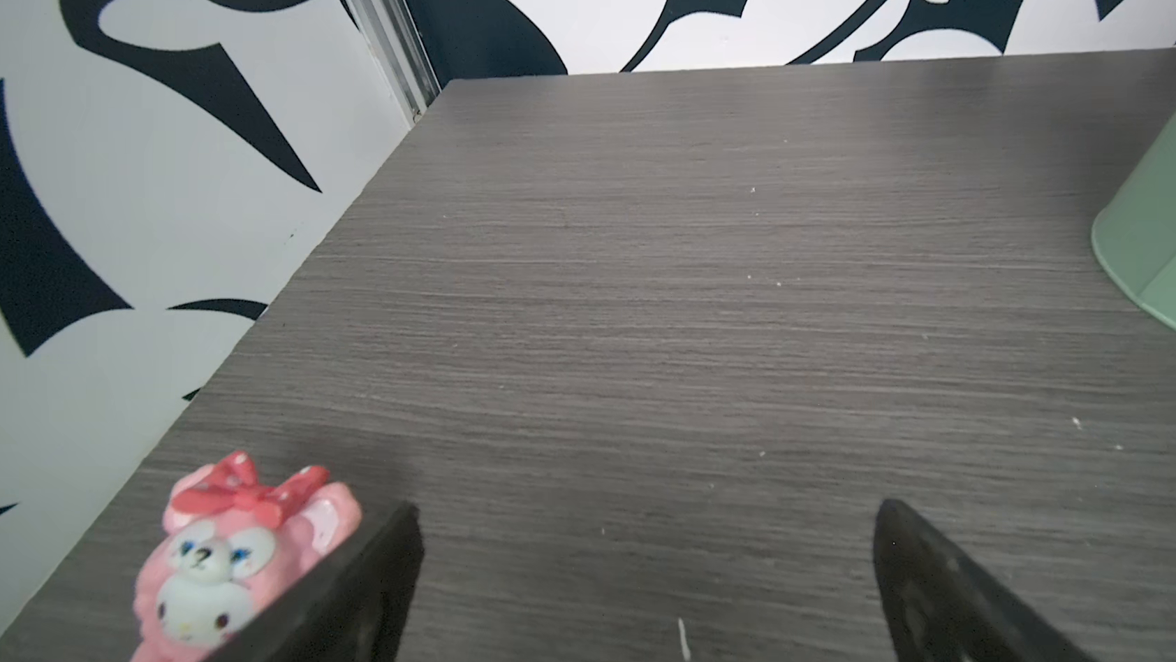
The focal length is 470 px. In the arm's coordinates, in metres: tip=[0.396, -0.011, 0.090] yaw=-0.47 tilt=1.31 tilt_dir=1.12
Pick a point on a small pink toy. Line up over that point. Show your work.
Small pink toy: at (252, 533)
Going straight down, the gripper lands at: (658, 627)
Offset right in the picture ≈ -0.117 m
Offset up in the picture ≈ 0.017 m
Picture right, in the arm's axes = (cos(yaw), sin(yaw)) = (cos(-0.47), sin(-0.47)) = (0.892, -0.453)
Picture up, in the arm's axes = (-sin(yaw), cos(yaw)) = (0.453, 0.892)
Move = offset right × picture right + offset up × picture up = -0.117 × (0.892, -0.453) + 0.017 × (0.453, 0.892) = (-0.097, 0.068) m
New position = tip + move = (0.396, -0.011) + (-0.097, 0.068) = (0.299, 0.057) m
Length of the move = √((-0.097)² + 0.068²) = 0.118 m
Lined up already (within 0.02 m)? 0.118 ≥ 0.02, so no
